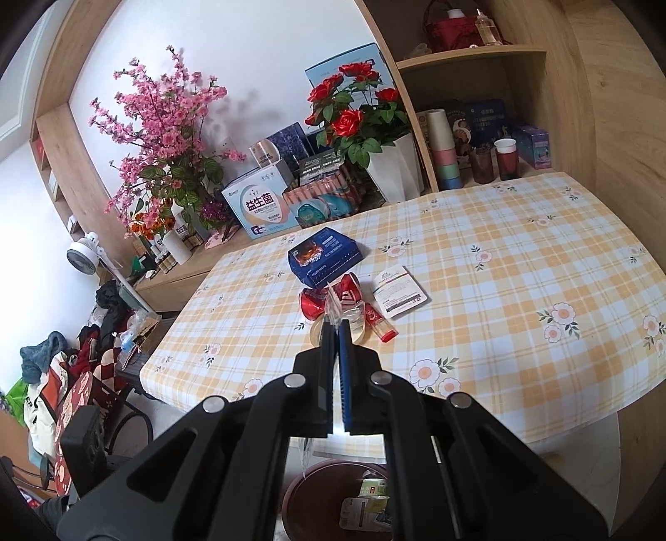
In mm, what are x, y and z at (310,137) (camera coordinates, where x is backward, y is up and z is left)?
(-863, 479, 86)

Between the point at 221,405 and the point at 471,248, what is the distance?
0.459 m

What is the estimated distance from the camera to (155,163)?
3.059 ft

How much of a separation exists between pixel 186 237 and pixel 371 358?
1.543 metres

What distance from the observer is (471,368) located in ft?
0.855

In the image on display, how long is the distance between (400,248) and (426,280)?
0.377ft

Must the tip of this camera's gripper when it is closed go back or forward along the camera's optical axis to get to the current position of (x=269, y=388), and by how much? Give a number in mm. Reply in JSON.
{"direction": "back", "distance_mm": 55}

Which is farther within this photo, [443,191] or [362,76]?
[443,191]

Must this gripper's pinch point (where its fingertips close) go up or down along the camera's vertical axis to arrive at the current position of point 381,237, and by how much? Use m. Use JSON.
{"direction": "up", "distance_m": 0.101}

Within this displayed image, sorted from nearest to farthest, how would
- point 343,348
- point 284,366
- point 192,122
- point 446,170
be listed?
point 343,348, point 284,366, point 446,170, point 192,122

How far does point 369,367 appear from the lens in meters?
0.090

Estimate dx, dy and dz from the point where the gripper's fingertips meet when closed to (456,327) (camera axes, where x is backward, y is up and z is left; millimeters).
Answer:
(-187, -46, -166)

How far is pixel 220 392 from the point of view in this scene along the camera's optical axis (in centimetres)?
38.9

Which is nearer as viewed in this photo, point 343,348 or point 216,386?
point 343,348

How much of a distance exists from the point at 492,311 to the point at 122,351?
1785 millimetres

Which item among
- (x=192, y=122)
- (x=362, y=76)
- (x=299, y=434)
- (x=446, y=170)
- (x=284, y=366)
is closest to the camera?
(x=299, y=434)

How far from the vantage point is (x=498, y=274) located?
1.138 ft

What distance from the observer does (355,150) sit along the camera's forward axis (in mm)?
569

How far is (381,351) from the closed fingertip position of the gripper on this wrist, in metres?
0.236

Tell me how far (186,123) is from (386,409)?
1.242 metres

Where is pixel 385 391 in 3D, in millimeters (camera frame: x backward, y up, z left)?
(-72, -39, -16)

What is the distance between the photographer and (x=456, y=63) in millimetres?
593

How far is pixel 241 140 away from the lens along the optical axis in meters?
1.031

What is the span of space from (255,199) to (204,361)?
1.966ft

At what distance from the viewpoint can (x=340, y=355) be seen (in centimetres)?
9.6

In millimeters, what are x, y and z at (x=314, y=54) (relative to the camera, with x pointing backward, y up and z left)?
(-719, 797, 71)

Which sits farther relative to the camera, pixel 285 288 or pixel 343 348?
pixel 285 288
